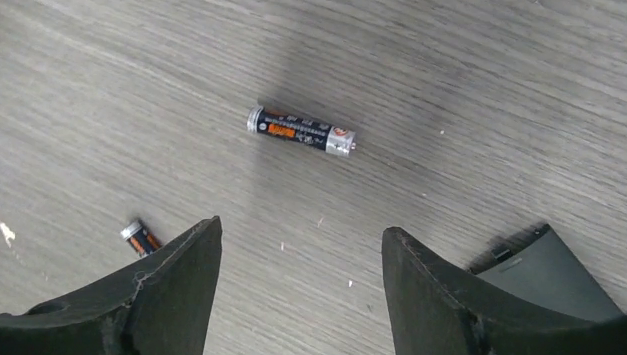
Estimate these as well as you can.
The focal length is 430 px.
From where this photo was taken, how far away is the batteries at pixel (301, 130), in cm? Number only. 16.5
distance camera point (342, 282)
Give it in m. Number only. 0.194
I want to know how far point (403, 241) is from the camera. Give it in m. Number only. 0.123
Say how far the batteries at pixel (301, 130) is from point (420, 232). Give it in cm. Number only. 6.4
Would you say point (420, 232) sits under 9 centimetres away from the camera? no
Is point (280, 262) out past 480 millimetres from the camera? no
